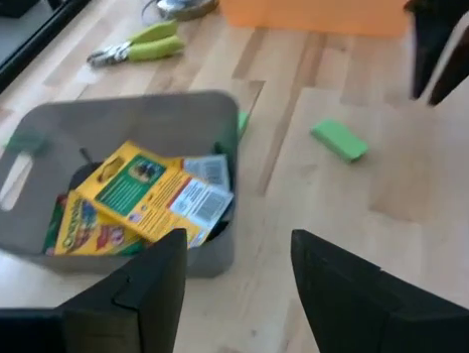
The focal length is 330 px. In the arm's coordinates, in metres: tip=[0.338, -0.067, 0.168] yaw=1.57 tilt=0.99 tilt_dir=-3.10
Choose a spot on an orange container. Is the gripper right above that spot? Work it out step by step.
Orange container: at (348, 16)
Going straight down, the gripper lands at: (239, 342)
Gap right in the picture ≈ 0.151 m
Gap up in the picture ≈ 0.347 m
Picture right, in the arm's axes = (cos(yaw), sin(yaw)) = (cos(1.57), sin(1.57)) = (0.001, 1.000)
Picture up, in the arm's axes = (-sin(yaw), cos(yaw)) = (-1.000, 0.001)
Move = gap right · picture right + gap up · picture up = 0.151 · (0.001, 1.000) + 0.347 · (-1.000, 0.001) = (-0.347, 0.151) m
Target = tip + move = (0.338, -0.067) + (-0.347, 0.151) = (-0.009, 0.084) m
Length of the move = √((-0.347)² + 0.151²) = 0.378 m
Lined up (within 0.02 m)? 0.378 ≥ 0.02, so no
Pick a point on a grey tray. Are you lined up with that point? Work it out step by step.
Grey tray: at (176, 124)
Going straight down, the gripper lands at: (239, 342)
Gap right in the picture ≈ -0.049 m
Gap up in the picture ≈ 0.176 m
Picture right, in the arm's axes = (cos(yaw), sin(yaw)) = (cos(1.57), sin(1.57)) = (0.001, 1.000)
Picture up, in the arm's axes = (-sin(yaw), cos(yaw)) = (-1.000, 0.001)
Move = gap right · picture right + gap up · picture up = -0.049 · (0.001, 1.000) + 0.176 · (-1.000, 0.001) = (-0.176, -0.049) m
Target = tip + move = (0.338, -0.067) + (-0.176, -0.049) = (0.162, -0.116) m
Length of the move = √((-0.176)² + (-0.049)²) = 0.183 m
Lined up (within 0.02 m)? 0.183 ≥ 0.02, so no
